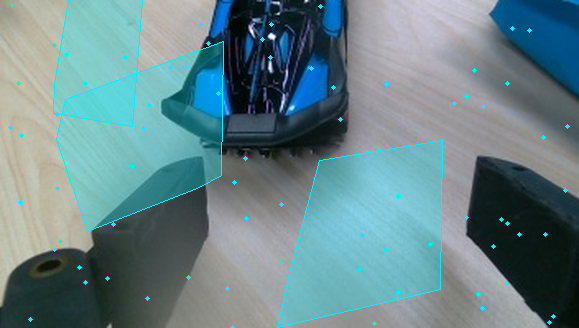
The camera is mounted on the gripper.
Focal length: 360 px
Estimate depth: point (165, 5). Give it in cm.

22

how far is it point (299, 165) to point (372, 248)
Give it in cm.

4

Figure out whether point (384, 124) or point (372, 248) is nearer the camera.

point (372, 248)

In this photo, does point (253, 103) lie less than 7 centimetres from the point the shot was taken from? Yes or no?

No.

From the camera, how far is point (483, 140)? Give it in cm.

14

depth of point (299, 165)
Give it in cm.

15

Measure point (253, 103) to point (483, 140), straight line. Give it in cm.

9

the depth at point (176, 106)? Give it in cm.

13

